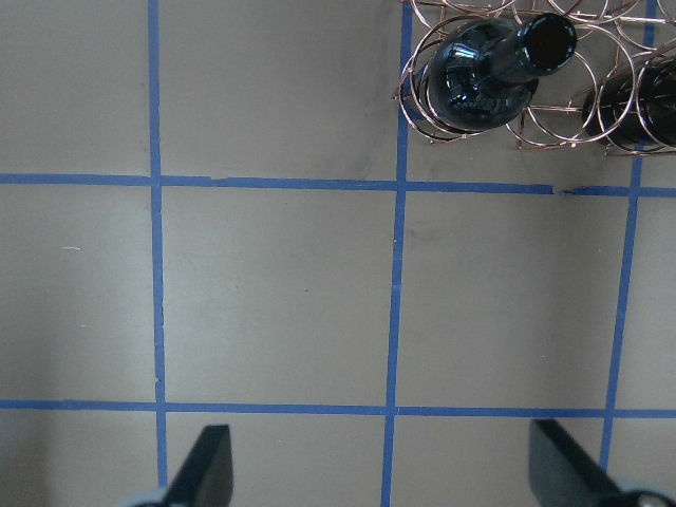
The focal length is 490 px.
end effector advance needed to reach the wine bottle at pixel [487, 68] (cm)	13.9
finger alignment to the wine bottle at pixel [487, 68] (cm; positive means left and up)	(-7.3, 15.5)
